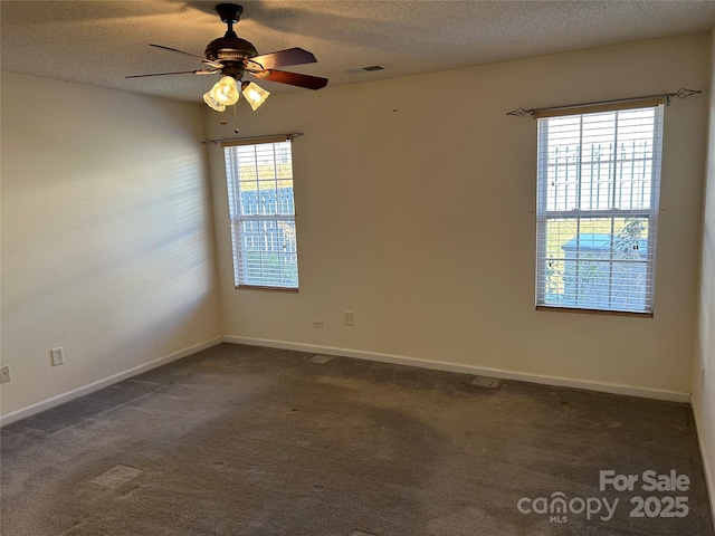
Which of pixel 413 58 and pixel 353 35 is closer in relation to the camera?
pixel 353 35

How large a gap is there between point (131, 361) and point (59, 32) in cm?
269

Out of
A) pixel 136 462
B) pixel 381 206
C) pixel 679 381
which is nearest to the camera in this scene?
pixel 136 462

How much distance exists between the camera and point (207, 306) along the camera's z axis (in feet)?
16.9

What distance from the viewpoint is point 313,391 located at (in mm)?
3863

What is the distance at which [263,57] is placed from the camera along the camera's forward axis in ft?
7.80

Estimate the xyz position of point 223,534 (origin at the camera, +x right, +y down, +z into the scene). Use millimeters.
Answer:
(-597, 1191, 2248)

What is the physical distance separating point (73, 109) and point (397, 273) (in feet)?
9.34

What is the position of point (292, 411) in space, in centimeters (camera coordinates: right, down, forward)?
(-46, 100, 351)

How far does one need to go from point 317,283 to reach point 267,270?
612mm

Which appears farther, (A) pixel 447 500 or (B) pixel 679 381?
(B) pixel 679 381

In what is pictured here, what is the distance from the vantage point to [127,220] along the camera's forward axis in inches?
168

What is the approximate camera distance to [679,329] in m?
3.38

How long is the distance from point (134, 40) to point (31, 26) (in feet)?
1.63

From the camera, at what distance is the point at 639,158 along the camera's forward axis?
3.35 meters

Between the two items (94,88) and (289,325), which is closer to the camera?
(94,88)

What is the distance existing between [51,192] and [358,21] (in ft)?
8.51

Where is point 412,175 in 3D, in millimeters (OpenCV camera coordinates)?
(453, -755, 4117)

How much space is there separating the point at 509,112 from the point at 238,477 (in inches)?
120

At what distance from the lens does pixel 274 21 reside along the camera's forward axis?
2.68m

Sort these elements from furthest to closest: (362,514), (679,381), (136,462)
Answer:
(679,381) > (136,462) > (362,514)

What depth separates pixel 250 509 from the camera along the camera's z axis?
2.42 metres

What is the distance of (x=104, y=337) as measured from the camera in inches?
163
